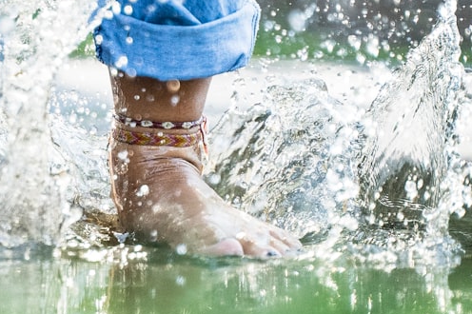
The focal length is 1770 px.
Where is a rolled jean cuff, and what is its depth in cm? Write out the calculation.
Location: (179, 45)
Opposite edges: (97, 50), (255, 39)
Apparent size = sqrt((255 - 97)^2 + (50 - 39)^2) = 158 px
True size ≈ 12.3 cm
Depth = focal length * true size / apparent size = 1770 * 12.3 / 158 = 137.8 cm
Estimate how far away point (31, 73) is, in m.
1.339
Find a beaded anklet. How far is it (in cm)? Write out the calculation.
Location: (163, 133)
Opposite edges: (113, 128), (206, 138)
Apparent size = sqrt((206 - 113)^2 + (138 - 128)^2) = 94 px
True size ≈ 7.4 cm
Depth = focal length * true size / apparent size = 1770 * 7.4 / 94 = 139.3 cm
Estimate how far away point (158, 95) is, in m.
1.390
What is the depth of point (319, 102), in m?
1.600
